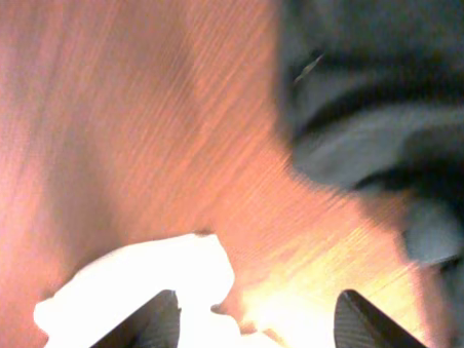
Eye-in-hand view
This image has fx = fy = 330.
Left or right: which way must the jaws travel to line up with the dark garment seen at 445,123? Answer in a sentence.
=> For alignment with the dark garment seen at 445,123, the direction of travel is right.
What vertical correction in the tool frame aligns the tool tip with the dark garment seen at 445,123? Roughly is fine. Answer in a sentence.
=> Looking through the wrist camera, the vertical separation between the gripper's forward line and the dark garment seen at 445,123 is 12 mm up.
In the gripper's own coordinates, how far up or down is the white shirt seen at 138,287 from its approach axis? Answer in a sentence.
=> The gripper's vertical error to the white shirt seen at 138,287, expressed in its own frame, is 217 mm down.
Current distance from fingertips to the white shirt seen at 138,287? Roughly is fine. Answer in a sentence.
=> The gap from the gripper tips to the white shirt seen at 138,287 is around 361 mm.
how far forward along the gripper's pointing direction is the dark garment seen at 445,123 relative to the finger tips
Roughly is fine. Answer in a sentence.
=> Only counting the approach direction, the dark garment seen at 445,123 is forward of the fingertip plane by 160 mm.
